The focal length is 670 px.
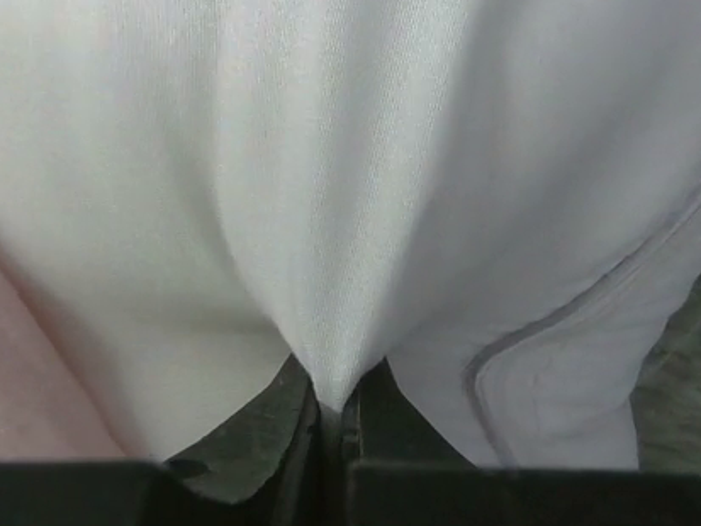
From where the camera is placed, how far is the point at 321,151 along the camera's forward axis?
0.10m

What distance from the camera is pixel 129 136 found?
0.12 meters

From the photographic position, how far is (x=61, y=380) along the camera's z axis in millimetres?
162

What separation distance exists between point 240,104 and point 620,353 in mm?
97

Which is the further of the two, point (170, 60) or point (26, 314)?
point (26, 314)

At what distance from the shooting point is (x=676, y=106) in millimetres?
118

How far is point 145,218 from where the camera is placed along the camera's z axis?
5.11 inches

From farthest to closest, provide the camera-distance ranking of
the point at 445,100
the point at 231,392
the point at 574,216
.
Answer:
the point at 231,392 → the point at 574,216 → the point at 445,100

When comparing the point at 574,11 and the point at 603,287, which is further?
the point at 603,287

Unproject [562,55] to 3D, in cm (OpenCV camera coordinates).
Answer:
(3.4, -3.3, 10.5)

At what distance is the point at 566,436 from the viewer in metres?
0.15

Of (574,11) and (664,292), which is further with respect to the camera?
(664,292)

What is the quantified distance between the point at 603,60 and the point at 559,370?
6.5cm

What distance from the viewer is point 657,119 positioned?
118mm

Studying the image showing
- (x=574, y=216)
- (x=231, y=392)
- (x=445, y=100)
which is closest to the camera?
(x=445, y=100)

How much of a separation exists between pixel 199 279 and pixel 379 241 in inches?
1.75

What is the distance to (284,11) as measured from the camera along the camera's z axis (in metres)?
0.10

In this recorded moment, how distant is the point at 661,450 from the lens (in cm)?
22.7

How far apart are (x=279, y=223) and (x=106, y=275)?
0.163 ft

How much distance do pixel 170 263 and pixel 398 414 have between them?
6.1 centimetres

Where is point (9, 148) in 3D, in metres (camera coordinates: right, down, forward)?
(-0.069, -0.023, 0.135)

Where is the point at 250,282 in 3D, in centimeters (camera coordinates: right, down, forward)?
(-1.9, 0.4, 12.5)

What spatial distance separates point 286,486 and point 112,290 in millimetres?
90
